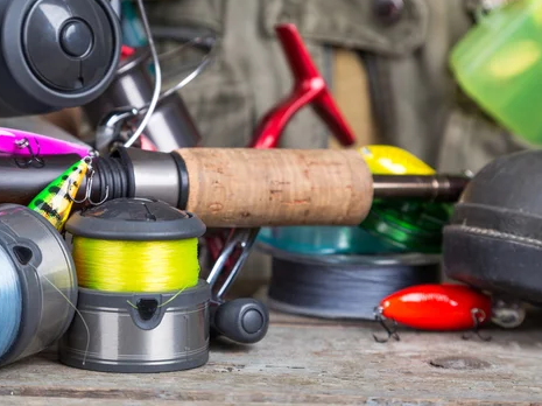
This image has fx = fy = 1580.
deeper of the spool of yellow fishing line at (x=138, y=289) and the red and white lure at (x=443, y=309): red and white lure
the red and white lure at (x=443, y=309) long side (centimeters): 5.2
width across the red and white lure at (x=443, y=309) (centimeters): 1.7
